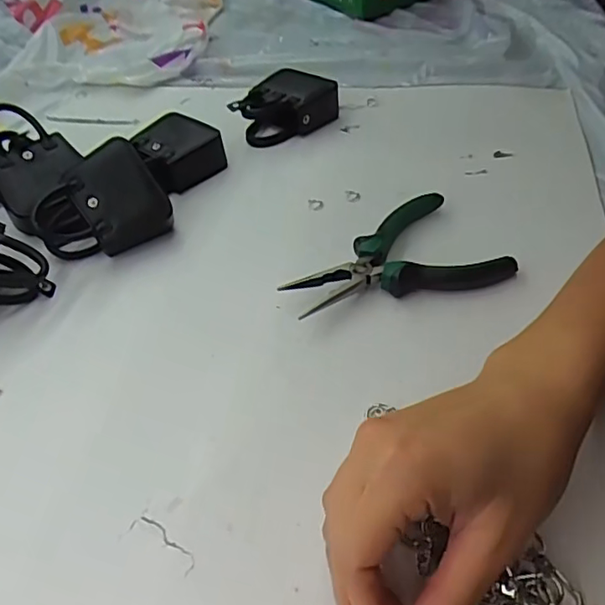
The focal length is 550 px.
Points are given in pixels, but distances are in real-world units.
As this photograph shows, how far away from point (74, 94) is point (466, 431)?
0.624m

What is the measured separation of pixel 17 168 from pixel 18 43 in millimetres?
338

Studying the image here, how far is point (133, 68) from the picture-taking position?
2.128ft

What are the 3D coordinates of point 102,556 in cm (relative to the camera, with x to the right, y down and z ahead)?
(-9.9, 12.6, 27.5)

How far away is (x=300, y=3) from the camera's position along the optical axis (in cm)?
77.5

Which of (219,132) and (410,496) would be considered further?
(219,132)

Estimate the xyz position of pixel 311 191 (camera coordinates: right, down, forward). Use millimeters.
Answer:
(7, -94, 471)

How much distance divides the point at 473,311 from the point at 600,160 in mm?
214

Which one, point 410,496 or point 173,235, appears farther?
point 173,235

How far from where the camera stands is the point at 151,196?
431 millimetres

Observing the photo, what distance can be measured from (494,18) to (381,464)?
686 millimetres

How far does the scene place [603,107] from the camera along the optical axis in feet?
1.762

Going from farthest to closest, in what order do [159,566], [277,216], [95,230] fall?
1. [277,216]
2. [95,230]
3. [159,566]

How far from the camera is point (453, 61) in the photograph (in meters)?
0.608

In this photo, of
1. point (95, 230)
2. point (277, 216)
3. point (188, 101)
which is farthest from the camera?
point (188, 101)

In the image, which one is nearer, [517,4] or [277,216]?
[277,216]

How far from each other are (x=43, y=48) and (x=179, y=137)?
32.9cm

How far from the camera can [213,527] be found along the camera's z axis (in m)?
0.282

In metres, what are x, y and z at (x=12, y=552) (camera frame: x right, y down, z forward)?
(-0.148, 0.128, 0.282)

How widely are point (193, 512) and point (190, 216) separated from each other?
0.849ft

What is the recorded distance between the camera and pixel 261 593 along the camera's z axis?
0.259 meters

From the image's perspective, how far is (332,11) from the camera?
0.767 m

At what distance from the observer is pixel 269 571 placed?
26.5 cm
